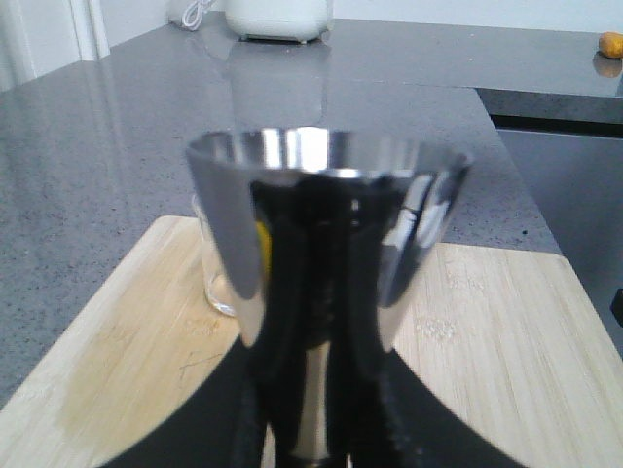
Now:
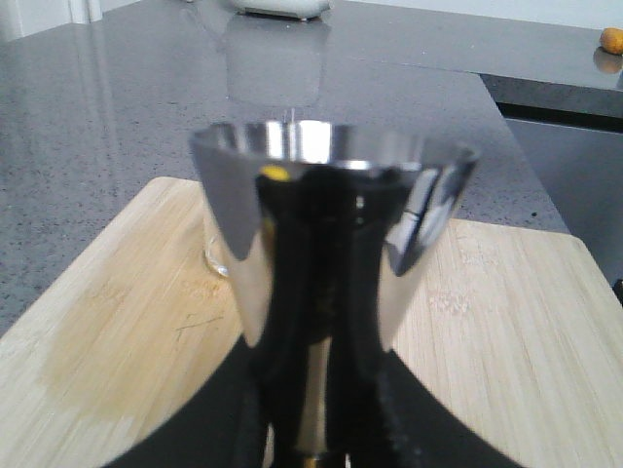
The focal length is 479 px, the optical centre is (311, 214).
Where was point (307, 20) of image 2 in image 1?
[306, 43]
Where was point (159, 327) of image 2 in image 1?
[164, 365]
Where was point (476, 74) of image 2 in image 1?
[472, 89]
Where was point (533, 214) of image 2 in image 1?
[524, 233]
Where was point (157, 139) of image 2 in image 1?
[163, 176]
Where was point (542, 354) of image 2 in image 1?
[522, 377]
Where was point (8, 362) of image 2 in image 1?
[29, 405]
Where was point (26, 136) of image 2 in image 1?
[41, 179]
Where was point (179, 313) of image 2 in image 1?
[183, 351]
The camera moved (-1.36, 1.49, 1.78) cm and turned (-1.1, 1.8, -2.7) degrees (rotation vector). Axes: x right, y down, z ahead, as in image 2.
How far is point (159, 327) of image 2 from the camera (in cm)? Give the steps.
Match in image 1: (164, 365)
Lens distortion: small
With the camera's turn undone = (164, 365) rotated by (1.1, -1.8, 2.7) degrees = (141, 349)
Shift in y = 349 - 327 = 22 px
Pixels from centre = 349 - 214 = 135 px
Depth = (focal length * move down - pixels from centre * move ahead) / shift = (479 * 1.49 - 135 * 1.78) / 22 = (713.71 - 240.3) / 22 = 473.41 / 22 = 21.5 cm
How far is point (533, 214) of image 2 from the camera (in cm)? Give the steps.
Match in image 1: (524, 233)
Lens distortion: small
With the camera's turn undone = (524, 233) rotated by (1.1, -1.8, 2.7) degrees = (505, 233)
Shift in x = 505 - 533 = -28 px
Pixels from centre = 505 - 311 = 194 px
Depth = (focal length * move right - pixels from centre * move ahead) / shift = (479 * (-1.36) - 194 * 1.78) / (-28) = (-651.44 - 345.32) / (-28) = -996.76 / (-28) = 35.6 cm
